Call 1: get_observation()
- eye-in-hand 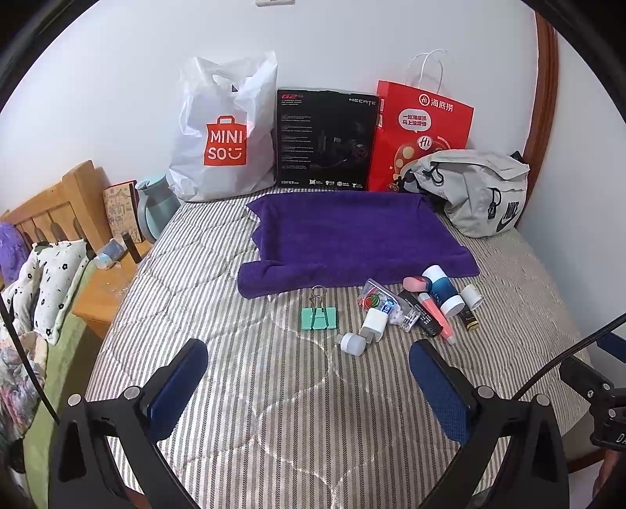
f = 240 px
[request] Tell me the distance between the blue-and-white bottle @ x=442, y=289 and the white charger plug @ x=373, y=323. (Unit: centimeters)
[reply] 12.1 centimeters
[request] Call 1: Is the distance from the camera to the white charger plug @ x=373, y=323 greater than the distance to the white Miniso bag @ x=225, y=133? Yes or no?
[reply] No
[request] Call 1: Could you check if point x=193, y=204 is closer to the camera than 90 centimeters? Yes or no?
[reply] Yes
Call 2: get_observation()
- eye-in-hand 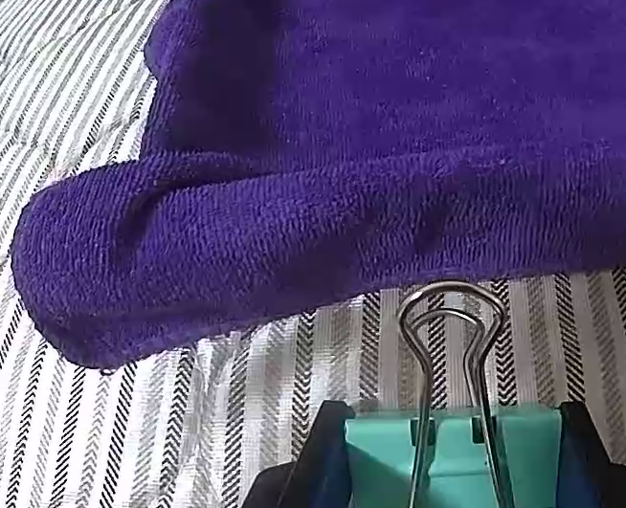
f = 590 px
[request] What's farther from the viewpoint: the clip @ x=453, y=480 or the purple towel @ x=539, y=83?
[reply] The purple towel
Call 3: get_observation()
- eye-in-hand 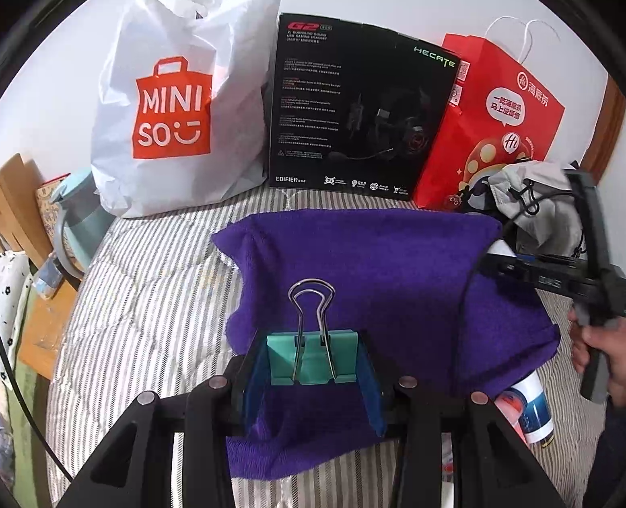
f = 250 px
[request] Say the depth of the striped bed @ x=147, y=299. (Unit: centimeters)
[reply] 20.0 centimeters
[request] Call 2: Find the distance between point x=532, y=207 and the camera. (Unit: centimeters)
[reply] 11.9 centimeters
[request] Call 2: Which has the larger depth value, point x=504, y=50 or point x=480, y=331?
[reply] Point x=504, y=50
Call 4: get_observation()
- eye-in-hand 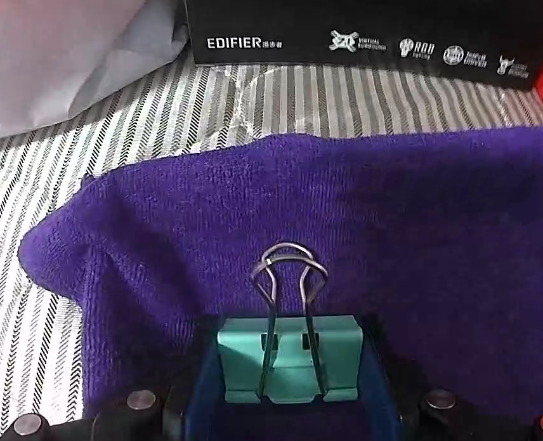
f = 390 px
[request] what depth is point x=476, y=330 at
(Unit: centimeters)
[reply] 12.4 centimeters
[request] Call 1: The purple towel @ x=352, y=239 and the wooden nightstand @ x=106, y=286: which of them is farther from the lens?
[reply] The wooden nightstand
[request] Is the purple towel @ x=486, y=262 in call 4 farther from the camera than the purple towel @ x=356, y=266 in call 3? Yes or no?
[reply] No
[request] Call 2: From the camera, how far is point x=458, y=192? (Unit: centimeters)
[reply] 11.8 centimeters
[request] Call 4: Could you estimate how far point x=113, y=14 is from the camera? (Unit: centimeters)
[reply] 14.9 centimeters
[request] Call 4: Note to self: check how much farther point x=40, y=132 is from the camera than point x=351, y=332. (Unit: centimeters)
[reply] 8.0 centimeters
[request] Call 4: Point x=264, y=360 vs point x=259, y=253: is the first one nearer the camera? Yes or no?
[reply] Yes
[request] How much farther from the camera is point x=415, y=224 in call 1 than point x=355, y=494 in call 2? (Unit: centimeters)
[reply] 34.2 centimeters
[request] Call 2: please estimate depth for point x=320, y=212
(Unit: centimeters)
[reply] 11.9 centimeters
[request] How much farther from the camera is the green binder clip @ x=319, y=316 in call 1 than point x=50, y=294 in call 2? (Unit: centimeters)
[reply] 16.3 centimeters
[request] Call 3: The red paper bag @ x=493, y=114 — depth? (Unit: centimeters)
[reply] 21.4 centimeters
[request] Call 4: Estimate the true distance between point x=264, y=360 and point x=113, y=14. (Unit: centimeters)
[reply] 15.7 centimeters
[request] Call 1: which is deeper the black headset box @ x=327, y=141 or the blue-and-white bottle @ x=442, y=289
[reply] The black headset box
